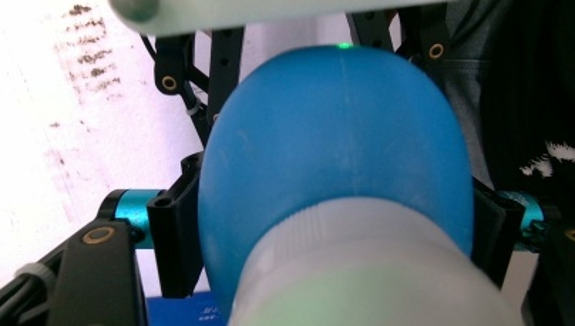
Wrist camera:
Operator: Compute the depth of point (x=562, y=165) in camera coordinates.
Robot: Depth: 31.8 centimeters.
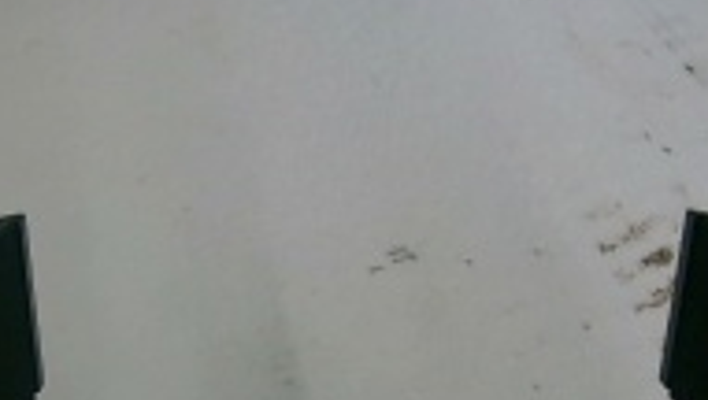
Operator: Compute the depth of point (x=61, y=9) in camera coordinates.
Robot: Depth: 31.8 centimeters.
